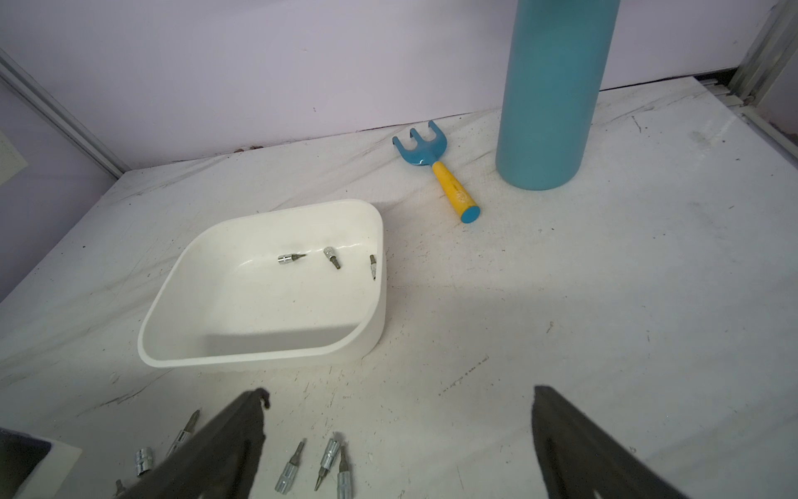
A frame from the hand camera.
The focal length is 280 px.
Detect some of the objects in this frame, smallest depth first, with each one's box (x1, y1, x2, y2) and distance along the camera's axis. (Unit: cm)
- silver screwdriver bit: [275, 440, 305, 495], 22.3 cm
- silver screwdriver bit: [314, 438, 340, 491], 23.1 cm
- teal cylindrical bottle: [496, 0, 620, 190], 23.9 cm
- white plastic tray: [138, 200, 386, 370], 34.0 cm

